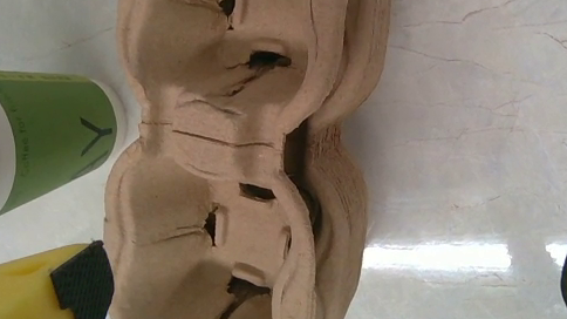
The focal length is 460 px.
The distance separating the cup from the fingertips is 191 mm.
